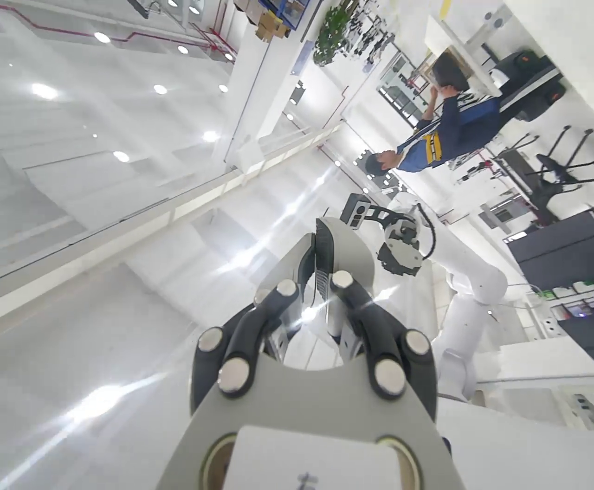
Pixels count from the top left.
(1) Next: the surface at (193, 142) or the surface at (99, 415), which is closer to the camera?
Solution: surface at (99, 415)
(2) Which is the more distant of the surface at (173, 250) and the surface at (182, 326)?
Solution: surface at (173, 250)
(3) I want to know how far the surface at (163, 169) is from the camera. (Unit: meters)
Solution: 4.19
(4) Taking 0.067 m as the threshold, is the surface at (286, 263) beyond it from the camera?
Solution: Yes
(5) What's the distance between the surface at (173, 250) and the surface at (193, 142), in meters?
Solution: 2.81
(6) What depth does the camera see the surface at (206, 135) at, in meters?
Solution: 5.12
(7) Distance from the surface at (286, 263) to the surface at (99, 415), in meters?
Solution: 3.53
